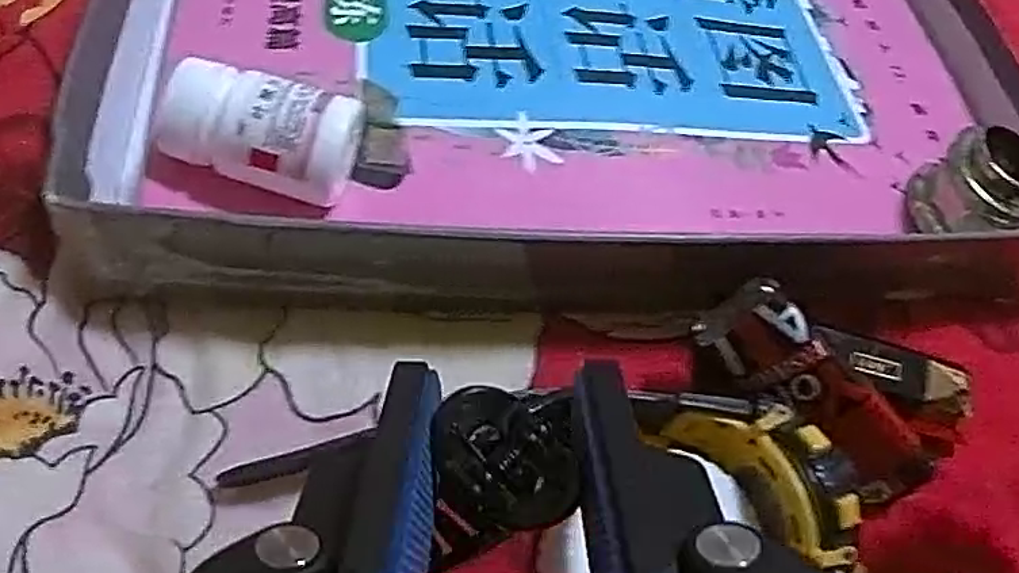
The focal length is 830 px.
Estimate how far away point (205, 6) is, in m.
0.238
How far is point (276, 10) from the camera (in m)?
0.243
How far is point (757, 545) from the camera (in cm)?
7.8
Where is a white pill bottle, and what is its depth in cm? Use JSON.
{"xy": [275, 133], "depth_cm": 18.5}
